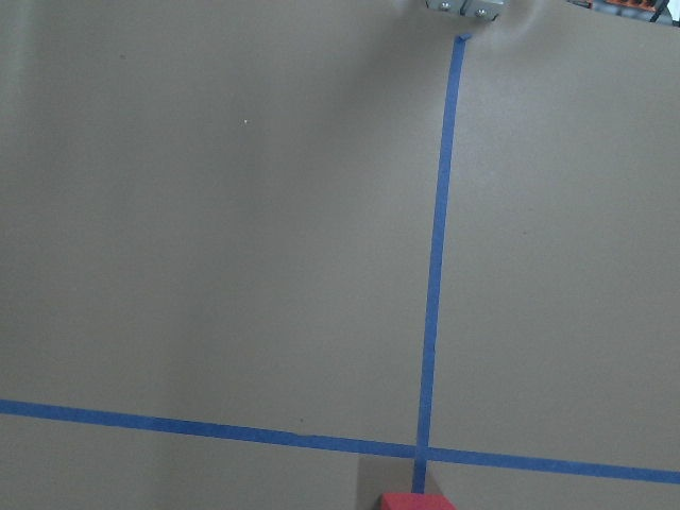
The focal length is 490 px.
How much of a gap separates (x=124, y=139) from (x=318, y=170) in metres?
0.158

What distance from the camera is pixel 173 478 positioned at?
37.2cm

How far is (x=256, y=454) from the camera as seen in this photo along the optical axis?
379 mm

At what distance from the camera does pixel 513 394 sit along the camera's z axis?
0.403 m

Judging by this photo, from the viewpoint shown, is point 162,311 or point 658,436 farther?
point 658,436

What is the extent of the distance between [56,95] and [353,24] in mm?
253

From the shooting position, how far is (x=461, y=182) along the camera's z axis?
42.0cm

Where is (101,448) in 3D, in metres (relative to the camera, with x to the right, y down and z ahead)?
(-0.179, 0.144, 0.370)

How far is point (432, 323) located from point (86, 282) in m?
0.276

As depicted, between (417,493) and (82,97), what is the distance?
1.362ft

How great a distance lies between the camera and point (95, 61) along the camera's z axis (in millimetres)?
404

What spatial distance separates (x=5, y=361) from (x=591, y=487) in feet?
1.544

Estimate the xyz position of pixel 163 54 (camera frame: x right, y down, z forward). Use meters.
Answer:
(-0.147, -0.169, 0.410)

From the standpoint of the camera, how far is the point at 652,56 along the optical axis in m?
0.451

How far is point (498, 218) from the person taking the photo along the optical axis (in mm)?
419

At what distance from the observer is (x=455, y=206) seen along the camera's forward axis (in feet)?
1.368

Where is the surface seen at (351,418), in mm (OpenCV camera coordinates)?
(9, 127, 389)

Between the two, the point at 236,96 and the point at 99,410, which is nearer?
the point at 99,410

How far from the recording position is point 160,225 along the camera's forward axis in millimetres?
393

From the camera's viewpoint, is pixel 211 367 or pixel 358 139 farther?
pixel 358 139

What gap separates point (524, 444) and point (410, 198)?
22.1 centimetres
